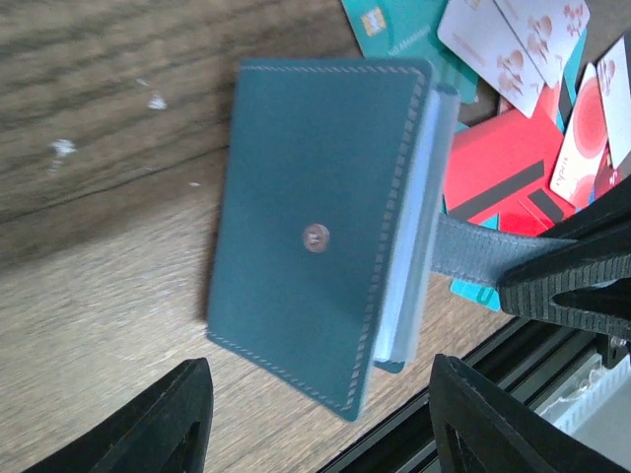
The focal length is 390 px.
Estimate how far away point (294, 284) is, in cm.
12.5
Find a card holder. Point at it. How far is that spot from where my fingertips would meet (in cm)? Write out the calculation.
Where the fingertips would meet: at (322, 380), depth ~ 9.5 cm
Card holder: at (327, 147), depth ~ 11.5 cm
Forward = object depth - fingertip depth = 11.5 - 9.5 = 2.0 cm
Right of the fingertips ~ 0.2 cm
Down from the fingertips ~ -6.2 cm
Total distance = sqrt(forward**2 + right**2 + down**2) = sqrt(2.0**2 + 0.2**2 + (-6.2)**2) = 6.5 cm
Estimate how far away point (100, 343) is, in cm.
14.1
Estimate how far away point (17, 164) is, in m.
0.118
